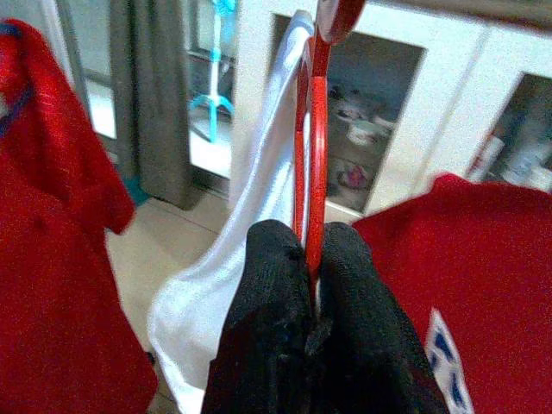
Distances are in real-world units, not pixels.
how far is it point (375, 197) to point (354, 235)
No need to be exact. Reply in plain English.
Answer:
Between point (375, 197) and point (354, 235), the distance is 602 mm.
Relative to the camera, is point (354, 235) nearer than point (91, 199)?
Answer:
Yes
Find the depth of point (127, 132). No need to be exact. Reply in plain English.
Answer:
Seen from the camera, point (127, 132) lies at a depth of 1195 mm.
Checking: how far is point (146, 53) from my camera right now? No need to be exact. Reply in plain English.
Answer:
Measured from the camera, point (146, 53) is 1000 mm away.
